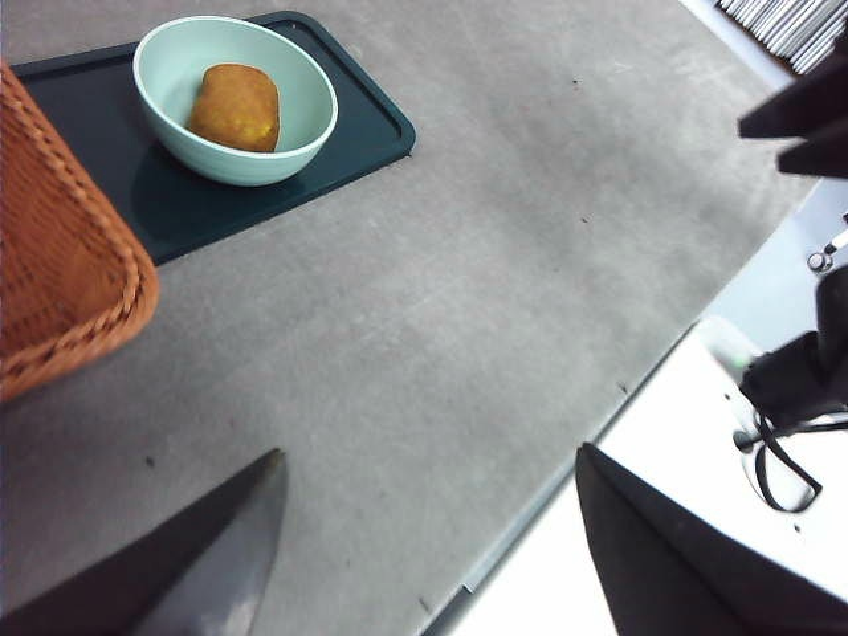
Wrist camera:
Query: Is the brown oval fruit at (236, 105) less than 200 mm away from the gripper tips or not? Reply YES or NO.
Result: NO
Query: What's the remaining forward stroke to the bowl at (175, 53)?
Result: around 32.0 cm
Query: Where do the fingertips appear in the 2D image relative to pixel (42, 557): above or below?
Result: above
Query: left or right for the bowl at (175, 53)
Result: left
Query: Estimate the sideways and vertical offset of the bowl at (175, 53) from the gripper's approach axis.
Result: left 16.7 cm; up 9.5 cm
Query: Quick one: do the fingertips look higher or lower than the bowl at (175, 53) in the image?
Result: lower
